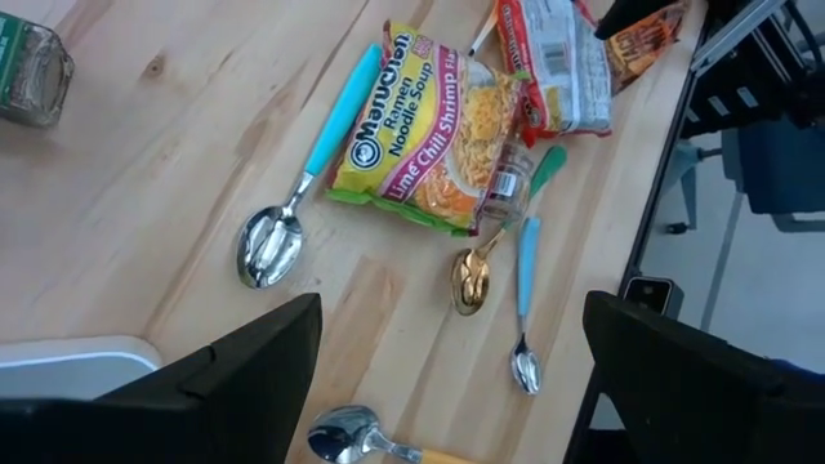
Input: Passing an item from the spot of the snack packet at [419, 156] to the spot of the spice jar at [35, 59], which image direction does it move: right or left?
A. left B. right
Output: A
Input: To narrow the gap between the spice jar at [35, 59] and the snack packet at [419, 156] by nudging only the snack packet at [419, 156], which side of the snack packet at [419, 156] do you touch, right or left, in the camera's view?
A. right B. left
Output: A
Input: If a horizontal line swept up the image from its bottom edge, which would it touch first, the snack packet at [419, 156] or the spice jar at [35, 59]?
A. the snack packet B. the spice jar
Output: A
Input: Cutting away the image from the top down, is the snack packet at [419, 156] gone before the spice jar at [35, 59]?
A. yes B. no
Output: B
